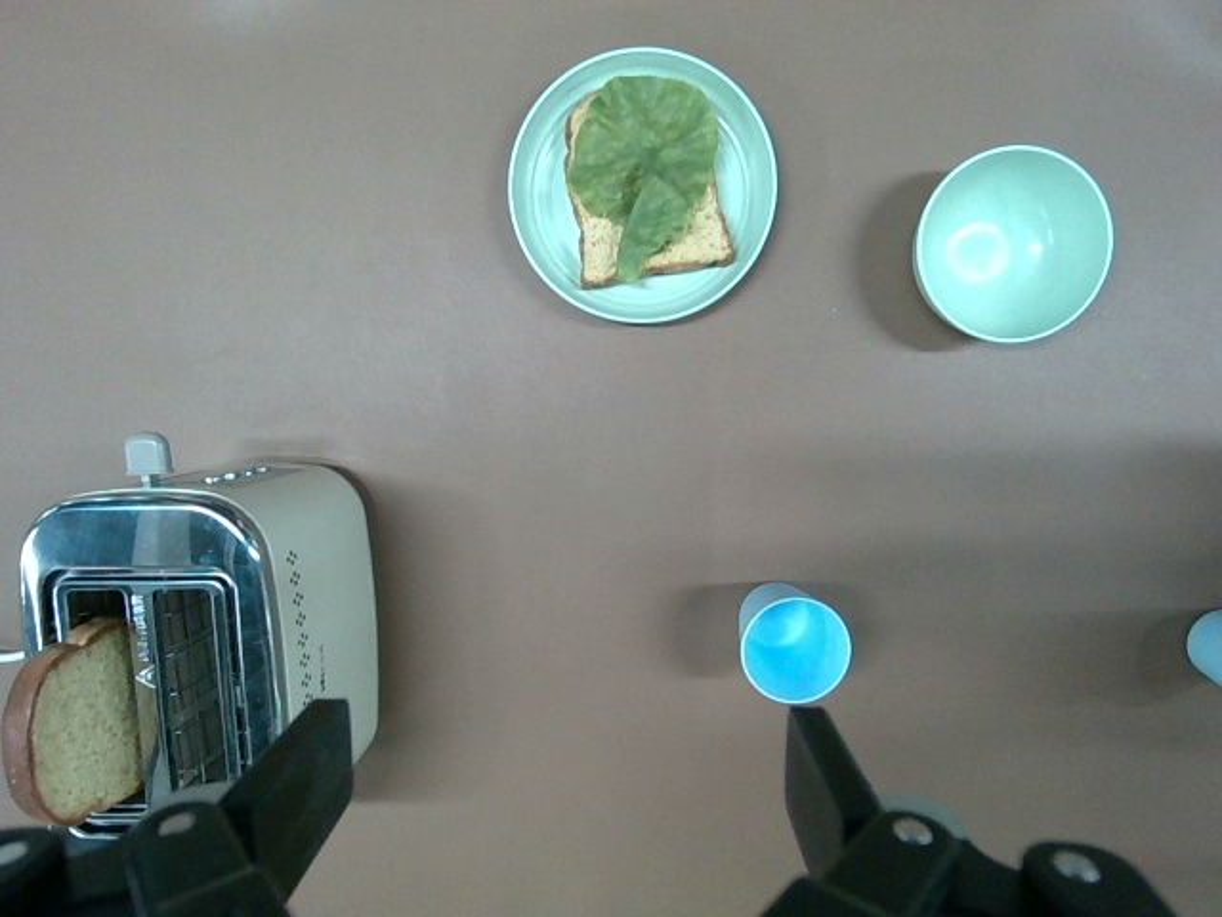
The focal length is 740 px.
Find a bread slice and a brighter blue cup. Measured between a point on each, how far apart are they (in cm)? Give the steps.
Bread slice: at (69, 725), depth ≈ 41.3 cm
Brighter blue cup: at (795, 644), depth ≈ 58.4 cm
Offset in the image plane ≈ 44.9 cm
Depth offset = 58.4 − 41.3 = 17.1 cm
Straight-line distance = √(offset in the image plane² + depth offset²) = √(44.9² + 17.1²) = 48.0 cm
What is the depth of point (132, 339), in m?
0.595
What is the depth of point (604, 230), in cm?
55.3
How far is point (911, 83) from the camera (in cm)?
55.8
